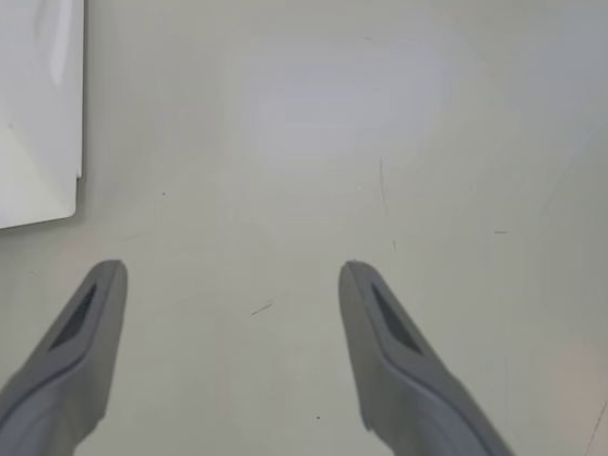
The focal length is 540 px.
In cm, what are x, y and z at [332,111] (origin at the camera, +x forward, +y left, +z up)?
(44.6, -2.3, 9.5)

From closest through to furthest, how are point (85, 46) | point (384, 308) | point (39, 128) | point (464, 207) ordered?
point (384, 308)
point (39, 128)
point (464, 207)
point (85, 46)

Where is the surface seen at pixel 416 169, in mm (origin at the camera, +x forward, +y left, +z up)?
(418, -82, 44)

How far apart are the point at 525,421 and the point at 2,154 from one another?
0.338m

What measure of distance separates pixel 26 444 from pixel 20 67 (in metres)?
0.301

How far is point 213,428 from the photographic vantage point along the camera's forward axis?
12.88 inches

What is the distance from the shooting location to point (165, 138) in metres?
0.433

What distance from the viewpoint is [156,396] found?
0.334m

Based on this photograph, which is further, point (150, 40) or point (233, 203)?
point (150, 40)

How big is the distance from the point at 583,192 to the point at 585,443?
0.551 ft

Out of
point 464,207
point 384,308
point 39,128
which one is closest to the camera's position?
point 384,308

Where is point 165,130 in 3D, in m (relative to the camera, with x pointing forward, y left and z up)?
(0.438, 0.115, 0.081)

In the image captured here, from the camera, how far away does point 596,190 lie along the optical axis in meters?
0.410

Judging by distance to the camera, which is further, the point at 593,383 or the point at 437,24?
the point at 437,24

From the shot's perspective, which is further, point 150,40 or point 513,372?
point 150,40

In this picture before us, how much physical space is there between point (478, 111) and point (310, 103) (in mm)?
130

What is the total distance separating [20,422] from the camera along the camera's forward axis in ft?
0.209

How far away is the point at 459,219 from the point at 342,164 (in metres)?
0.091

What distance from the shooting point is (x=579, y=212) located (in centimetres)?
40.1

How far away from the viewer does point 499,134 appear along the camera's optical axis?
1.422ft

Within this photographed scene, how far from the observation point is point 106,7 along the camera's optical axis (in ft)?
1.694

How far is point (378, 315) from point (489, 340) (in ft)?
0.938

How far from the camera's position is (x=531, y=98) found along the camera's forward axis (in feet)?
1.480
